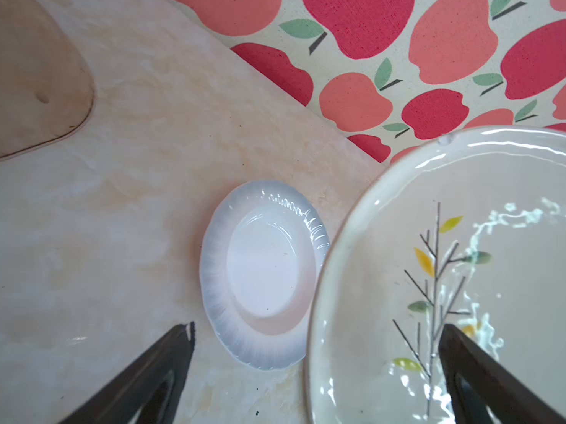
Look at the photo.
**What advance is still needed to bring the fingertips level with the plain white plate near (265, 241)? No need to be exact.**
about 22 cm

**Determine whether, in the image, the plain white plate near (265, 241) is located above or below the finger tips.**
above

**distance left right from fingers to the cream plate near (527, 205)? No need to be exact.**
11 cm right

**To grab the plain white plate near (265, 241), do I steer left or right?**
left

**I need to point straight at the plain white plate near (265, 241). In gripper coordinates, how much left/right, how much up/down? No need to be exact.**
7 cm left, 13 cm down

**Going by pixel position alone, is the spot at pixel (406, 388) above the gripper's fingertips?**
no

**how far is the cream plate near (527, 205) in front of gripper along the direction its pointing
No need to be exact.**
about 6 cm

